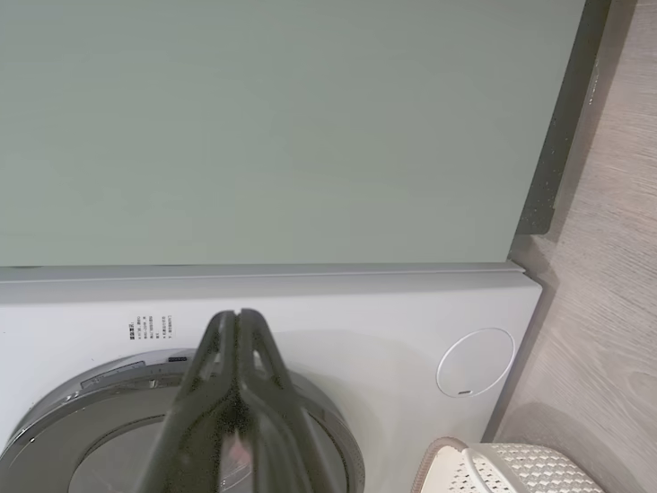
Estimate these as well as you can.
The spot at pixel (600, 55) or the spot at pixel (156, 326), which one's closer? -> spot at pixel (156, 326)
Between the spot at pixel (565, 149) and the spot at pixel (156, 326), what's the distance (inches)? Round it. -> 22
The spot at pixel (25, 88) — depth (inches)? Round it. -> 14
